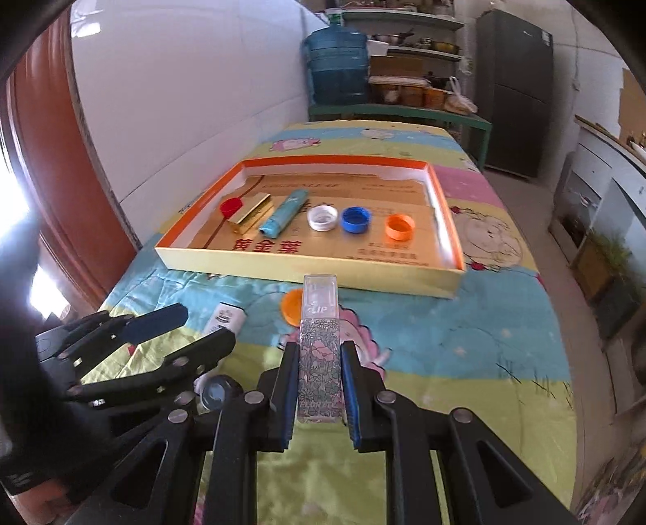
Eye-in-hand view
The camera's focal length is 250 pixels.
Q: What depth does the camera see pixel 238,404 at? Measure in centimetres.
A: 7.0
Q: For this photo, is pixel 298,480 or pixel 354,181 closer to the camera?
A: pixel 298,480
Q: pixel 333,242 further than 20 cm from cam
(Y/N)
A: Y
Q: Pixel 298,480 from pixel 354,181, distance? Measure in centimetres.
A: 34.9
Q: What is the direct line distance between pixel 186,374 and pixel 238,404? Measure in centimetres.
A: 5.1
